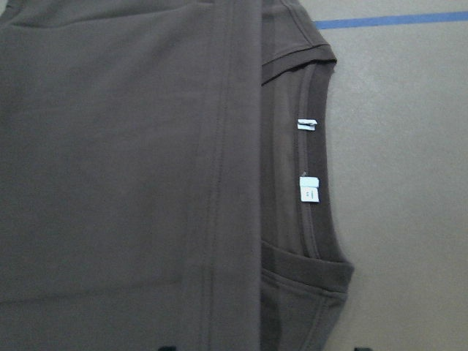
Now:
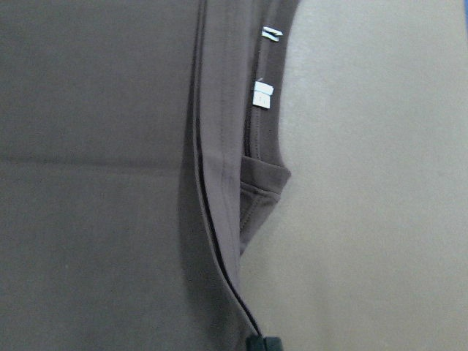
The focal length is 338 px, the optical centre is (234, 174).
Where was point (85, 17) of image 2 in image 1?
[157, 193]
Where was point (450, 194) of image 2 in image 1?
out of view
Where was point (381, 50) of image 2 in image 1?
[458, 141]
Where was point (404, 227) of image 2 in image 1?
out of view
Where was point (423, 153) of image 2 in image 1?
out of view
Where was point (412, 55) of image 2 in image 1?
out of view
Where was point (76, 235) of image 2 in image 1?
out of view
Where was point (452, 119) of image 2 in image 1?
out of view
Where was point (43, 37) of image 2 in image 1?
[127, 222]
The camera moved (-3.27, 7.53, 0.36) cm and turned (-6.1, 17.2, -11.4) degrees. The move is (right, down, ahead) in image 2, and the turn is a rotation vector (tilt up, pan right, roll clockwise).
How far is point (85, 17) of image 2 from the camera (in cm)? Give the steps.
In image 1: (157, 193)
Lens distortion: small
Without the rotation = (157, 193) rotated by (6.1, -17.2, 11.4) degrees = (40, 128)
Disparity in y = 128 − 17 = 111 px
Pixels from centre = 128 − 174 = -46 px
Depth = (focal length × move down − pixels from centre × move ahead) / disparity = (338 × 7.53 − (-46) × 0.36) / 111 = (2545.14 − (-16.56)) / 111 = 2561.7 / 111 = 23.1 cm
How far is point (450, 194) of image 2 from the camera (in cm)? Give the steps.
In image 1: out of view, so can't triangulate
Estimated depth ≈ 25.0 cm
